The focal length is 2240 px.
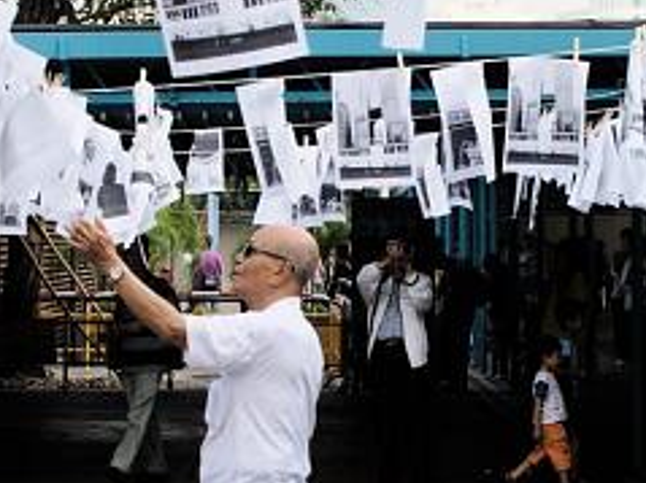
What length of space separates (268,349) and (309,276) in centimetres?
28

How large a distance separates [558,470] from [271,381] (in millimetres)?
9847

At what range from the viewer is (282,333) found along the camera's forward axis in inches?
260

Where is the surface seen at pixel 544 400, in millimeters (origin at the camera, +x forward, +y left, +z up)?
(15914, -1571, -1131)

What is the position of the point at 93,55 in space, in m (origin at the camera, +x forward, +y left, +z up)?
(15.54, 1.59, 1.29)

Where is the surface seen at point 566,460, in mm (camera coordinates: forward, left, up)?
(16152, -1750, -1577)

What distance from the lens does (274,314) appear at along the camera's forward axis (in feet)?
21.8

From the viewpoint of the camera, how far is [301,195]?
1419 cm

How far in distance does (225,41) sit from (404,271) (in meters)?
7.09

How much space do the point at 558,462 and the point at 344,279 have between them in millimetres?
15267

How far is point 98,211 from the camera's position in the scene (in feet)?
45.6

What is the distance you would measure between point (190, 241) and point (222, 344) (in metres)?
49.8

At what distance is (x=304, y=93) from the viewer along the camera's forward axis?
740 inches

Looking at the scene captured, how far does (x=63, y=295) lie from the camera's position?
31.4 m

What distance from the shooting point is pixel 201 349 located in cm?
648

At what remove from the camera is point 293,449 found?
6.63 metres

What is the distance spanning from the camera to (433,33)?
51.4ft
